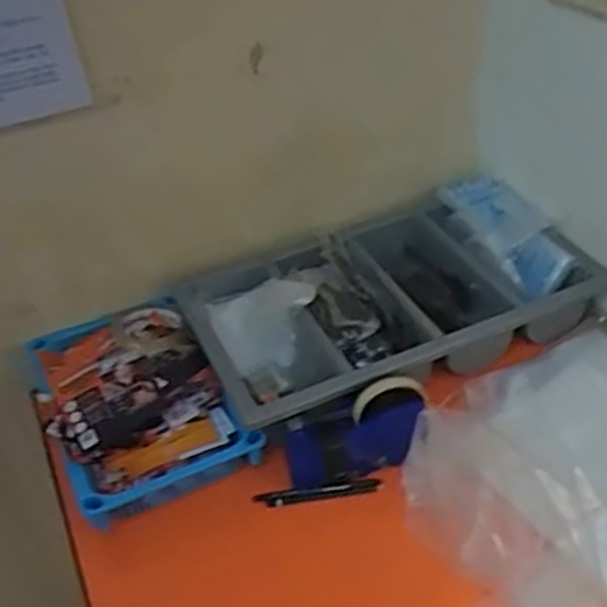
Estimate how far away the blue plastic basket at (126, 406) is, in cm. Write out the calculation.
Endpoints: (80, 510), (264, 434)
Real size ≈ 23.4 cm
Size in the image = √((264 − 80)² + (510 − 434)²) = 199 px
Focal length ≈ 780 px
Distance from the camera = focal length × real size ÷ size in the image = 780 × 23.4 ÷ 199 = 91.7 cm
